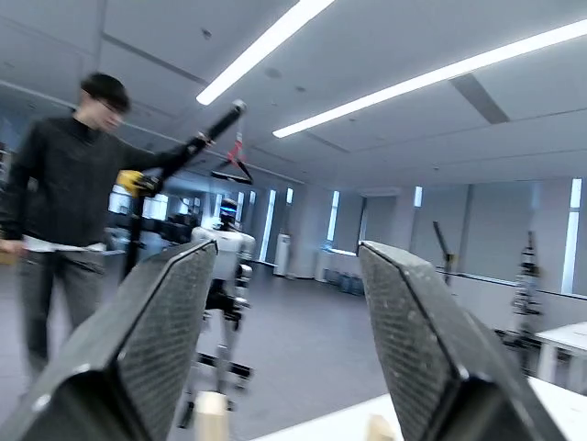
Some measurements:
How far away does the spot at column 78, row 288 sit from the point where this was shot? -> 1.286 m
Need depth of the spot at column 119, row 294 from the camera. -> 0.064 m
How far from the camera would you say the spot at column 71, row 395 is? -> 0.048 m
